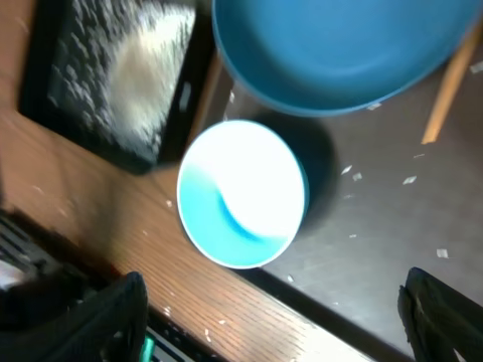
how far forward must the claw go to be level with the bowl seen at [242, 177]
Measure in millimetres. The bowl seen at [242, 177]: 213 mm.
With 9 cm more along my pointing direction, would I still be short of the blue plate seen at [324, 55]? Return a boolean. True
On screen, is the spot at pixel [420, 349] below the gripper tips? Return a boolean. True.
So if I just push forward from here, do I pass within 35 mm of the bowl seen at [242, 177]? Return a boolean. False
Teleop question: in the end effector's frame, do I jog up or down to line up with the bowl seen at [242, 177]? In the tool frame, the vertical direction toward the bowl seen at [242, 177] is down.
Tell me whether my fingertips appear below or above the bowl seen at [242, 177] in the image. In the image, the fingertips are below the bowl seen at [242, 177].
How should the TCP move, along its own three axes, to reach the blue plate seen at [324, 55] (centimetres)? You'd move 4.5 cm to the right, 5.2 cm up and 22.0 cm forward.
